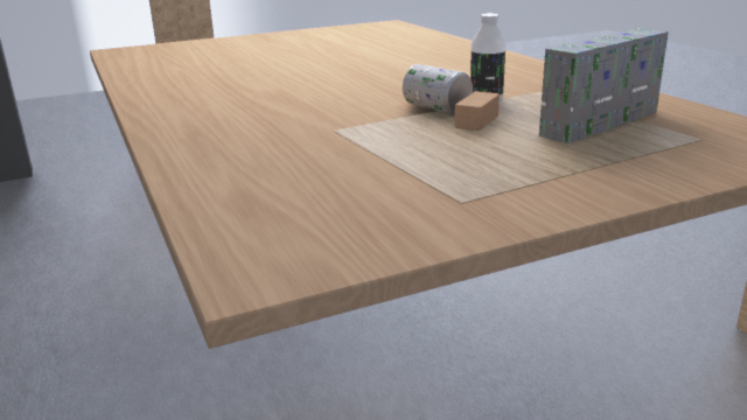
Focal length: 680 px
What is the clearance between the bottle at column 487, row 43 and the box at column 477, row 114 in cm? 6
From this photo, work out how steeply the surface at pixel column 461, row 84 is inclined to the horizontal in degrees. 90
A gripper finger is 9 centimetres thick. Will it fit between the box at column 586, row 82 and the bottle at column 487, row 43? yep
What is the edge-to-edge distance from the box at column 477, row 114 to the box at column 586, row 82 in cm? 9
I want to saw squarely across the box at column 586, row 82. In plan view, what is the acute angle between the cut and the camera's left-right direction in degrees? 52
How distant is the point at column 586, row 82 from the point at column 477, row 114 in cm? 17
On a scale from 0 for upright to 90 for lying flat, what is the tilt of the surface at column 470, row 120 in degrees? 0
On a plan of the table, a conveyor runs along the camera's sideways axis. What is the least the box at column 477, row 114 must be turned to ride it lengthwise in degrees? 62
